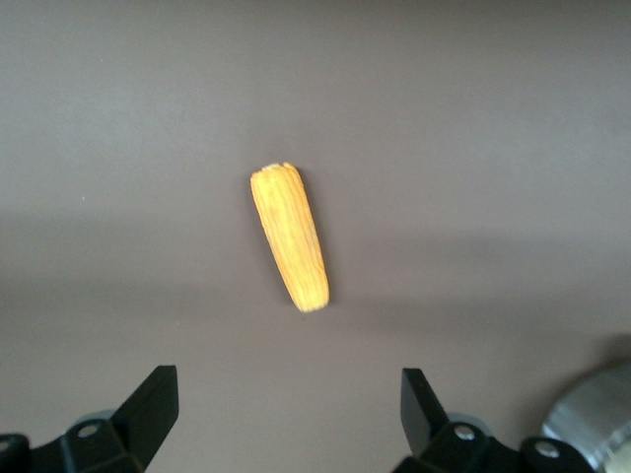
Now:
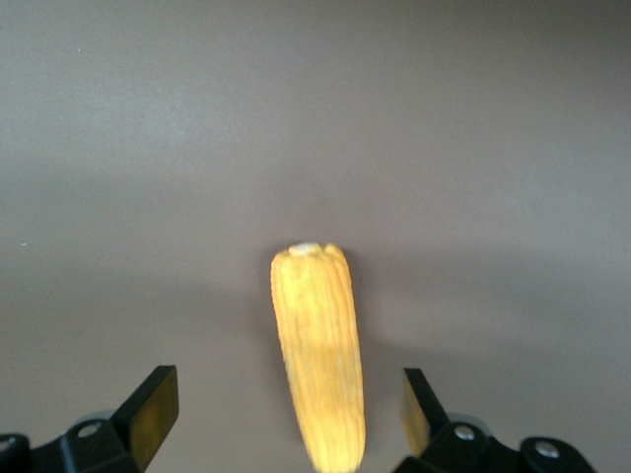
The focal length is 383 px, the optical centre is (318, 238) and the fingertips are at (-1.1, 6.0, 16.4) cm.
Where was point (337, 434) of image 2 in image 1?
[307, 279]
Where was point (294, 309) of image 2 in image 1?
[268, 202]
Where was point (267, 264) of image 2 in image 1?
[249, 185]
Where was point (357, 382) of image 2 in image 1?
[316, 247]
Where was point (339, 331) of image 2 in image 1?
[298, 213]
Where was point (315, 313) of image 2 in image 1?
[281, 202]
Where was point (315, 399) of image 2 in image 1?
[290, 258]
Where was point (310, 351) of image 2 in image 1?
[282, 227]
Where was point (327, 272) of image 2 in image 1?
[285, 177]
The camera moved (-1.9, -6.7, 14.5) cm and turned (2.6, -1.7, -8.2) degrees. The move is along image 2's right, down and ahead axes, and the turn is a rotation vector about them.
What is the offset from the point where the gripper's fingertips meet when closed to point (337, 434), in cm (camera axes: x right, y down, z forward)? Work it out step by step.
Match in image 1: (307, 279)
Lens distortion: small
With the camera's turn undone = (307, 279) rotated by (-2.6, 1.7, 8.2) degrees = (311, 295)
Shift in y = 295 − 434 = -139 px
Pixels from centre = 295 − 238 = 57 px
Depth = (focal length × move down − pixels from centre × move ahead) / shift = (383 × (-6.7) − 57 × 14.5) / (-139) = (-2566.1 − 826.5) / (-139) = -3392.6 / (-139) = 24.4 cm
Right of the camera ≈ 1.3 cm
Down from the camera ≈ 12.6 cm
Offset = (right, down, depth) − fingertips = (1.3, 12.6, 24.4) − (-1.1, 6.0, 16.4) = (2.4, 6.6, 8.0) cm
Between the fingers? no
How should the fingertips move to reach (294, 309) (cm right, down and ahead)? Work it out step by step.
Match in image 1: (268, 202)
Lens distortion: small
With the camera's turn undone = (268, 202) rotated by (-2.6, 1.7, 8.2) degrees = (284, 214)
Shift in y = 214 − 309 = -95 px
Pixels from centre = 214 − 238 = -24 px
Depth = (focal length × move down − pixels from centre × move ahead) / shift = (383 × (-6.7) − (-24) × 14.5) / (-95) = (-2566.1 − (-348)) / (-95) = -2218.1 / (-95) = 23.3 cm
Right of the camera = (x − centre x) × depth / focal length = (294 − 318) × 23.3 / 383 = -1.5 cm
Down from the camera = (y − centre y) × depth / focal length = (309 − 238) × 23.3 / 383 = 4.3 cm
Offset = (right, down, depth) − fingertips = (-1.5, 4.3, 23.3) − (-1.1, 6.0, 16.4) = (-0.4, -1.7, 6.9) cm
Between the fingers? no
